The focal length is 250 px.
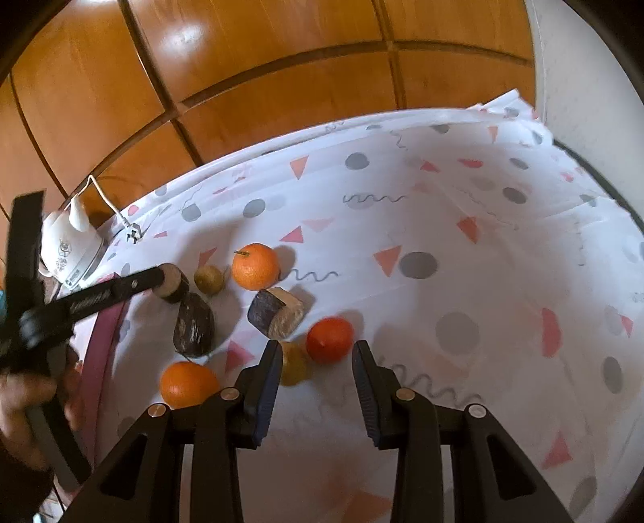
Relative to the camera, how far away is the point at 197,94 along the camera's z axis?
0.30 metres

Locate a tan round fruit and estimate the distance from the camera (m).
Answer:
(293, 366), 0.137 m

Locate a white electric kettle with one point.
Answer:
(70, 245)

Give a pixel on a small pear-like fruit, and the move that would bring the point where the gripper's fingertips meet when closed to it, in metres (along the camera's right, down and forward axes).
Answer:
(208,278), offset (-0.097, -0.038, 0.076)

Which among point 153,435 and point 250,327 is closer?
point 153,435

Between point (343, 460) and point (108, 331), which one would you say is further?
point (108, 331)

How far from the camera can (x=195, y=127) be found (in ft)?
1.12

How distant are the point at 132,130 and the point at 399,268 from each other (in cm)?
50.8

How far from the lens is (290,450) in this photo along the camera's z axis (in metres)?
0.12

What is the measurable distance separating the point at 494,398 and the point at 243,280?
0.641 feet

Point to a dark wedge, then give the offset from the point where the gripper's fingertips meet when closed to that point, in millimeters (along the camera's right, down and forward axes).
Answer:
(276, 313), offset (-26, -16, 20)

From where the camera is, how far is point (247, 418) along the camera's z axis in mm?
68

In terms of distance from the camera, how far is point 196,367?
13.7 cm

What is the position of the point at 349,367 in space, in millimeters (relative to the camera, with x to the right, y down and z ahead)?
(20, 54, 146)

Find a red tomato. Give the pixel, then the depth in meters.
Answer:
[330, 340], 0.137 meters

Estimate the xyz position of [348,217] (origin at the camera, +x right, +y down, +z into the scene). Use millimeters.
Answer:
(31, -62, 237)

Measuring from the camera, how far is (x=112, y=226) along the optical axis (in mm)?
413

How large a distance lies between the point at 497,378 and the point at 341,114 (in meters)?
0.43

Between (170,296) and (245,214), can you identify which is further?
(245,214)

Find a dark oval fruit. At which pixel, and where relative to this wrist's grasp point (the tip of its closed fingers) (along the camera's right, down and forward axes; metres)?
[194,325], offset (-0.089, -0.004, 0.031)

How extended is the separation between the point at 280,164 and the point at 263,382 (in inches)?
11.00

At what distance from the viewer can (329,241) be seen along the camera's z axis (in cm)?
22.2

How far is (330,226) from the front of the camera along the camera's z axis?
0.23 meters
